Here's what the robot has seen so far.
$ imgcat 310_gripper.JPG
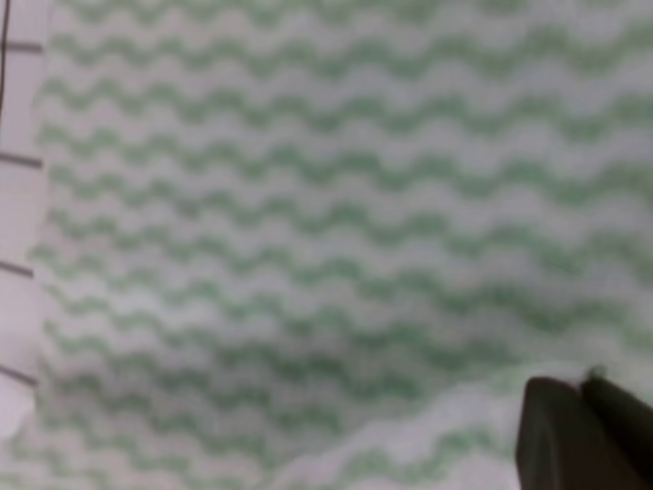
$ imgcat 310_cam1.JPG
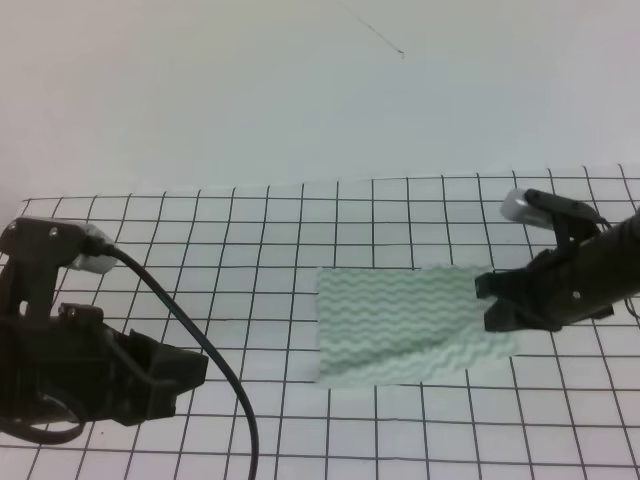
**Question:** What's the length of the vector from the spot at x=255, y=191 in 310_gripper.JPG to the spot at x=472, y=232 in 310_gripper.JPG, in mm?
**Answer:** 62

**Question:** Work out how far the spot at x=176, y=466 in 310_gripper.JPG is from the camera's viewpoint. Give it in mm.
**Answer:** 196

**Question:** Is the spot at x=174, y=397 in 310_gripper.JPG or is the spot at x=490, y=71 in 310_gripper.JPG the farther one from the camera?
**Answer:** spot at x=174, y=397 in 310_gripper.JPG

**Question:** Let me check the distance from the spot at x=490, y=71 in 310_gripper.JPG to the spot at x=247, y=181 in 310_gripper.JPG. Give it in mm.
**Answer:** 72

